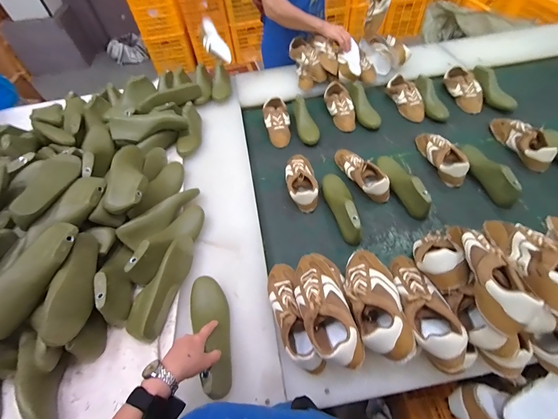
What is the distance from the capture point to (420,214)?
79.8 centimetres

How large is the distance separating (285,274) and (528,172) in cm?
90.0

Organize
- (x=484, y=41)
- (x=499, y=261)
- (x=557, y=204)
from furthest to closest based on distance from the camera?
(x=484, y=41) > (x=557, y=204) > (x=499, y=261)

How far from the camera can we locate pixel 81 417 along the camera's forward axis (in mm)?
541

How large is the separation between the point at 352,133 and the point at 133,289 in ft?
2.999

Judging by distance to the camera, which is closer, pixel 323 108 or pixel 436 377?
pixel 436 377

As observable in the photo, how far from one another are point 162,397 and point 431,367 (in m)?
0.478

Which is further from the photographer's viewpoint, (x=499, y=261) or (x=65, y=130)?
(x=65, y=130)

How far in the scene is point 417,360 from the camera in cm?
52.8

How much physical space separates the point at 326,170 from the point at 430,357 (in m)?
0.621

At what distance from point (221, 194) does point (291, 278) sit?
36.8 cm

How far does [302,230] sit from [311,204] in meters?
0.084

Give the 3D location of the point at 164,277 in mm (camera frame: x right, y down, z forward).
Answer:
(-264, 156, 628)

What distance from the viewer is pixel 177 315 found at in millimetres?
635

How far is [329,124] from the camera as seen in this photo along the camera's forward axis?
112.1 centimetres

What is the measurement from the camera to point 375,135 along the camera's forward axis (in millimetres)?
1056

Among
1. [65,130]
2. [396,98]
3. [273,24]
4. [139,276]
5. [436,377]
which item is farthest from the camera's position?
[273,24]

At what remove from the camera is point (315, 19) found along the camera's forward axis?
3.793ft

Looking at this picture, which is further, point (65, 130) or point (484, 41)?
point (484, 41)

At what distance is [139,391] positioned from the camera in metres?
0.411

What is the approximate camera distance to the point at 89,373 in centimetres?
59.0

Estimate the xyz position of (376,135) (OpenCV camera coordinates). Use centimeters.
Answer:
(37.9, -28.4, 105.5)

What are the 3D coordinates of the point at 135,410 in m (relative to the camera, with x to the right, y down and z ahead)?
(-0.207, 0.289, 0.393)
